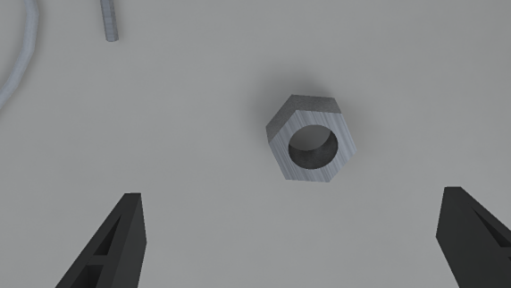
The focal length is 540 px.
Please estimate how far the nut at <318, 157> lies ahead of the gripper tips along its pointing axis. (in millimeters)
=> 87 millimeters
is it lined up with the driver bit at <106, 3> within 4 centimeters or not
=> no
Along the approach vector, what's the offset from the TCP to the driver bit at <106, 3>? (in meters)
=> 0.091 meters
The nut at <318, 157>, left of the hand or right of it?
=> right
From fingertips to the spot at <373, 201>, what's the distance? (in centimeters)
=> 12.4 centimeters
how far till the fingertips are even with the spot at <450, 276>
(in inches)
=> 3.7 inches
